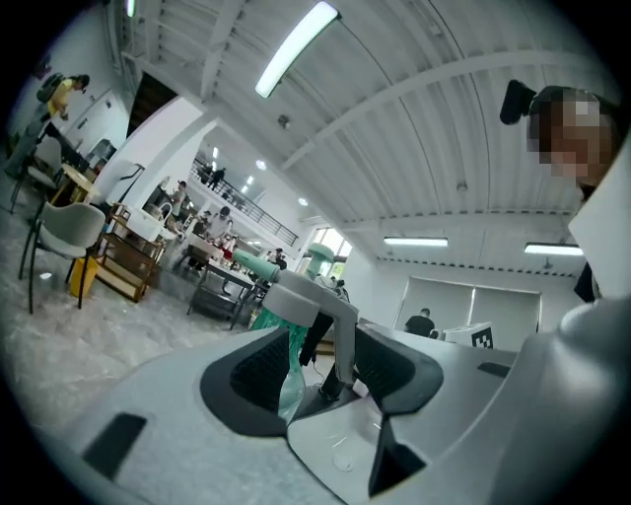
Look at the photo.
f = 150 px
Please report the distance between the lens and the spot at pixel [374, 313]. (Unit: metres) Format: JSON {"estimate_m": 4.10}
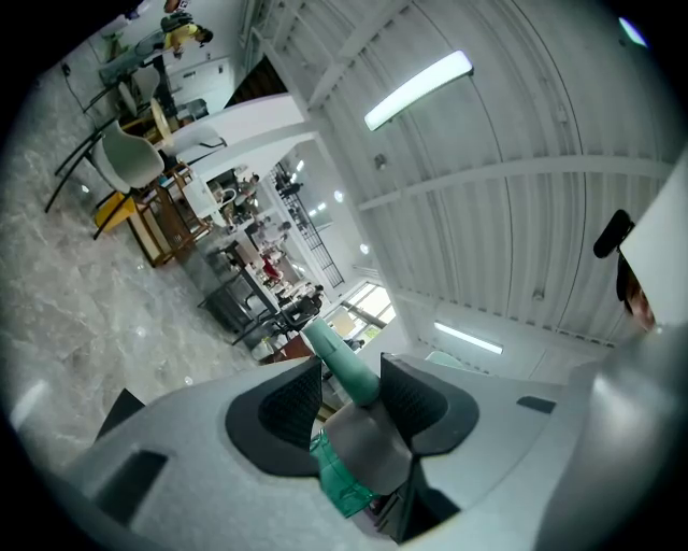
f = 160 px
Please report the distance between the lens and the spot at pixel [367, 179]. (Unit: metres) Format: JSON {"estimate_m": 2.39}
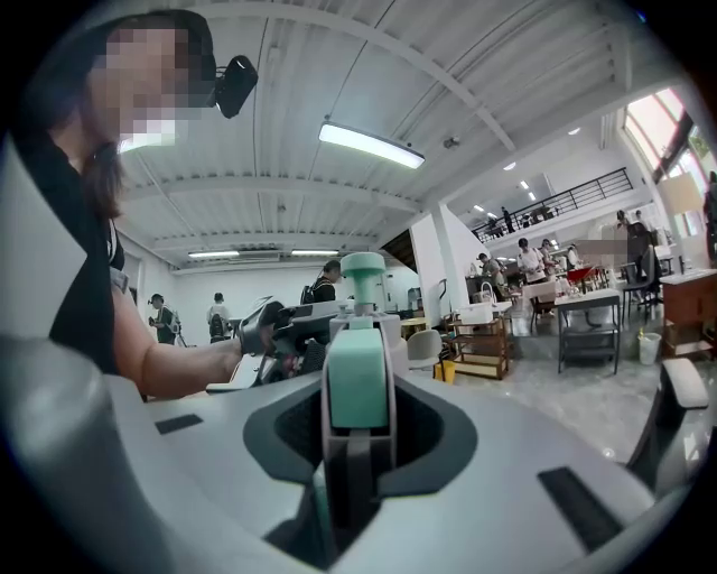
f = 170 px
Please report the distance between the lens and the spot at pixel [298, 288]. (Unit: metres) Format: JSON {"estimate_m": 4.89}
